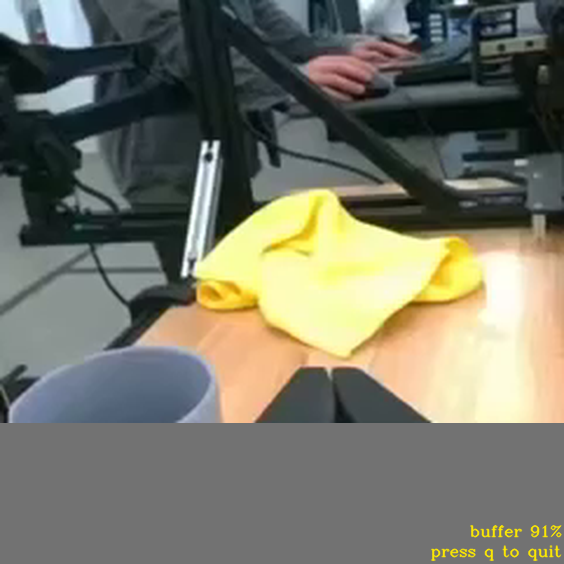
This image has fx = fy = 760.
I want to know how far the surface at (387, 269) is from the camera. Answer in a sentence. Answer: Its depth is about 62.6 cm.
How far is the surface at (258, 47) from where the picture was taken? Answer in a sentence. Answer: It's roughly 75.9 cm from the lens.
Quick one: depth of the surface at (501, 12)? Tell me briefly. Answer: 57.5 cm or so.
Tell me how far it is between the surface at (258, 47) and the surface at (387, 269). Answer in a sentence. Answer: The distance is about 27.0 cm.
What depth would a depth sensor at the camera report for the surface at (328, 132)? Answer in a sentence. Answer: The depth is 82.1 cm.
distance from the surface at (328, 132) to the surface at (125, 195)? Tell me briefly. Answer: Just about 31.2 cm.
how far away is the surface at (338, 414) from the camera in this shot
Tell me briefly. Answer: Roughly 8.8 cm.
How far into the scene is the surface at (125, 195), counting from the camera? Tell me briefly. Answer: Around 99.1 cm.
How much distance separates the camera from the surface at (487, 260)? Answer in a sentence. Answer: The depth is 66.5 cm.
